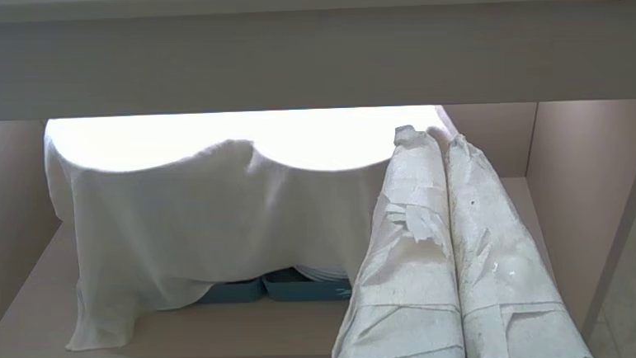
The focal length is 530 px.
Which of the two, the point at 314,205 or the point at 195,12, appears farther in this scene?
the point at 314,205

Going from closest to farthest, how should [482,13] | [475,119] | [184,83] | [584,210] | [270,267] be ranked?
1. [482,13]
2. [184,83]
3. [584,210]
4. [270,267]
5. [475,119]

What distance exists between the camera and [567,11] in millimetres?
376

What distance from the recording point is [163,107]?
1.565 ft

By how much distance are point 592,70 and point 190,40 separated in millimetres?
318

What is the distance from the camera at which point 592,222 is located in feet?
1.927

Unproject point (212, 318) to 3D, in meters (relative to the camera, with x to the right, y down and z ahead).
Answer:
(-0.147, 0.199, 0.787)

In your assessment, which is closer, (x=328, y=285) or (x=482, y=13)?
(x=482, y=13)

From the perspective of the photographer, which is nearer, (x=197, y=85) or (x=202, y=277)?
(x=197, y=85)

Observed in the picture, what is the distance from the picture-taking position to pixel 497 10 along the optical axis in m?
0.381

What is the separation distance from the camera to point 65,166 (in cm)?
70.9

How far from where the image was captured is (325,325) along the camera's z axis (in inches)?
29.59

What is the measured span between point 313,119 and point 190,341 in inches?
14.02

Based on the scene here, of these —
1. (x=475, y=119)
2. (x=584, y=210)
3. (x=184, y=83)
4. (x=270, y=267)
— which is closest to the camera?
(x=184, y=83)

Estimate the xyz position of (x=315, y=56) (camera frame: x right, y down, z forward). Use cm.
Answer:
(-0.1, -9.6, 42.6)

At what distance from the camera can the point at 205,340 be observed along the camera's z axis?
0.764 metres

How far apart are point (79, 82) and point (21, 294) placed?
0.539 metres

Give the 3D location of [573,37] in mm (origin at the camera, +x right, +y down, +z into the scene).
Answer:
(196, -109, 389)

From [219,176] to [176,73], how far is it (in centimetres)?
23.9

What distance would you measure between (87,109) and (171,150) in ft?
0.660

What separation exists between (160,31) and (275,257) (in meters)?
0.376

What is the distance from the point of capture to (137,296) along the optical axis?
0.779 metres

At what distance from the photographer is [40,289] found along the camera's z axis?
2.859 feet
